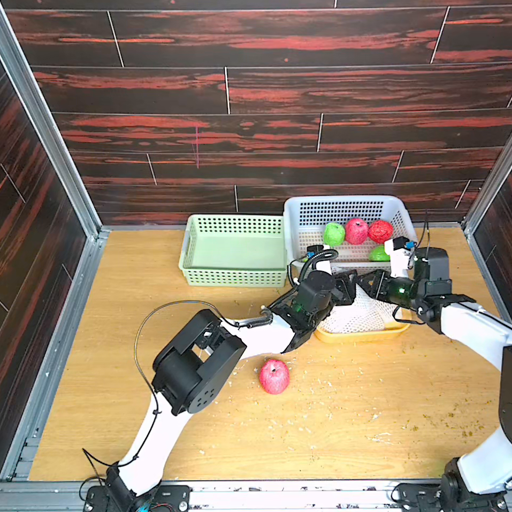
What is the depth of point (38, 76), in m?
0.892
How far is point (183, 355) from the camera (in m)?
0.575
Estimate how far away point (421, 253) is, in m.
0.743
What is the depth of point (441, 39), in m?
0.825
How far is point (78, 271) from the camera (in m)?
1.179
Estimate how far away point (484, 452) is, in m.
0.595
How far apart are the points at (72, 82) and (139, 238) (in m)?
0.465
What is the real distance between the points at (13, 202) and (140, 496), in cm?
67.2
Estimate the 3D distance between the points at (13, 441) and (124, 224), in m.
0.654
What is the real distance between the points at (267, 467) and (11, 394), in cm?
58.6
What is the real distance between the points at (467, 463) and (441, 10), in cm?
84.6
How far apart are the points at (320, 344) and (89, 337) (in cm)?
58.4
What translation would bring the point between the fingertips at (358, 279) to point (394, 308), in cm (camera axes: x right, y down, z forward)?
5.1, 5.9, -10.3
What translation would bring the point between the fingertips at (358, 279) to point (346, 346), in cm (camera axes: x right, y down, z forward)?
-2.2, 16.8, 3.4
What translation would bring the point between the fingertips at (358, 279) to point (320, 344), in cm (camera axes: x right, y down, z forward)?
-8.7, 16.3, 3.1
